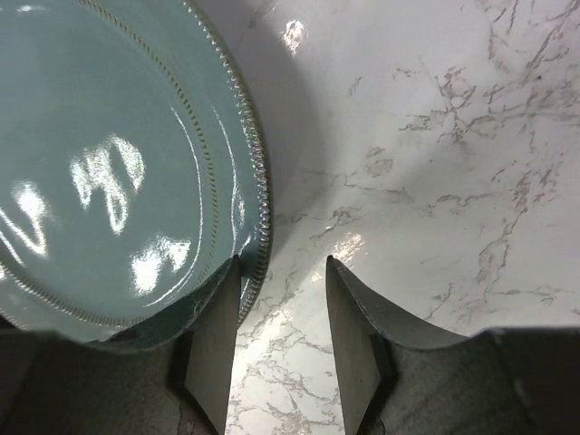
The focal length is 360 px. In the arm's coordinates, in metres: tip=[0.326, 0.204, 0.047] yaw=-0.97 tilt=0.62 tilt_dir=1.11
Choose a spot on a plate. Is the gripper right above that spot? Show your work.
Plate: pixel (133, 169)
Going straight down, the gripper lands at: (306, 237)
Gap right in the picture ≈ -0.091 m
Gap up in the picture ≈ 0.031 m
Picture right, in the arm's axes = (cos(yaw), sin(yaw)) = (cos(-0.97), sin(-0.97)) = (0.565, -0.825)
Picture up, in the arm's axes = (-sin(yaw), cos(yaw)) = (0.825, 0.565)
Move = gap right * picture right + gap up * picture up = -0.091 * (0.565, -0.825) + 0.031 * (0.825, 0.565) = (-0.026, 0.093) m
Goal = tip + move = (0.326, 0.204) + (-0.026, 0.093) = (0.300, 0.297) m
Distance to move = sqrt((-0.026)^2 + 0.093^2) = 0.097 m
Lined up (within 0.02 m)? 0.097 >= 0.02, so no
